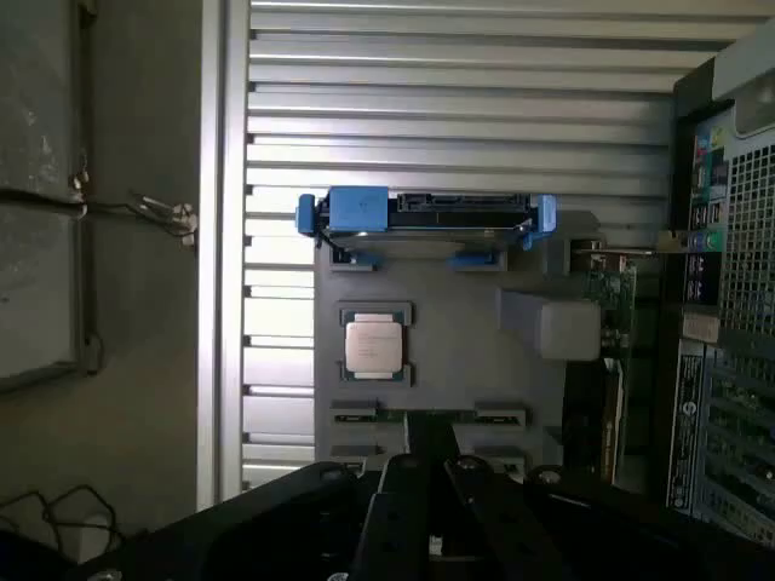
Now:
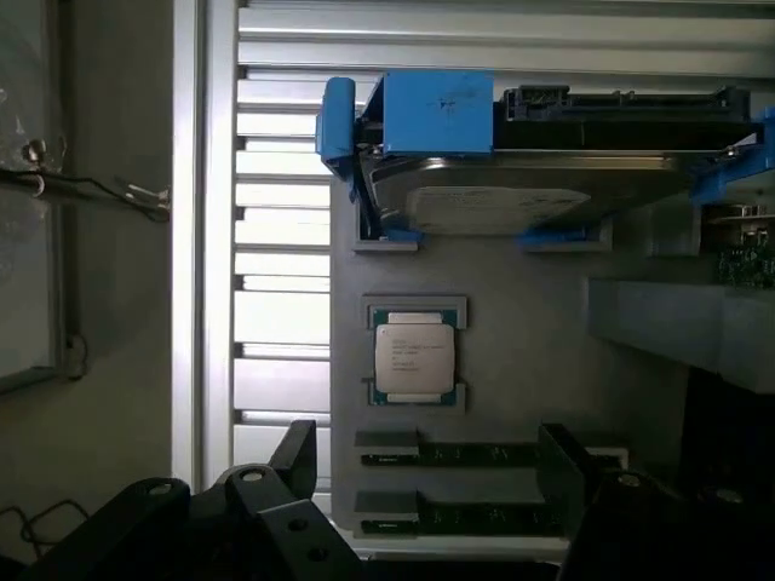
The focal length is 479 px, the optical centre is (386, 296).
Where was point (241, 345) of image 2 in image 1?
[249, 337]
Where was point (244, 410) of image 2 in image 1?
[251, 386]
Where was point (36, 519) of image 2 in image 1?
[56, 502]
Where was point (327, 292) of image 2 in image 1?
[312, 298]
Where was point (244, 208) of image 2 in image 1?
[251, 237]
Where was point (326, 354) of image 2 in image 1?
[311, 343]
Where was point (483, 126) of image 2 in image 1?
[382, 216]
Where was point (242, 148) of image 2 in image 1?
[250, 193]
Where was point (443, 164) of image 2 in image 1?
[365, 233]
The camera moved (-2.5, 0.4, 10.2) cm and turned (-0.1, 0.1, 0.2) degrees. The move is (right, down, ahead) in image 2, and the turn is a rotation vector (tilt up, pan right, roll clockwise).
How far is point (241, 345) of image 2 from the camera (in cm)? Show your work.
Match in image 1: (249, 337)
Lens distortion: small
With the camera's turn undone = (249, 337) rotated by (0.1, -0.1, -0.2) degrees = (248, 337)
Shift in y = 337 − 345 = -8 px, too small to triangulate
Estimated depth ≈ 28.1 cm
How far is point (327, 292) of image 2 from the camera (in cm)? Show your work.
Match in image 1: (312, 298)
Lens distortion: small
With the camera's turn undone = (312, 298) rotated by (0.1, -0.1, -0.2) degrees = (311, 297)
Shift in x = 311 − 327 = -16 px
Pixels from centre = 311 − 386 = -75 px
Depth = (focal length × move right − pixels from centre × move ahead) ÷ shift = (479 × (-2.5) − (-75) × 10.2) ÷ (-16) = (-1197.5 − (-765)) ÷ (-16) = -432.5 ÷ (-16) = 27.0 cm
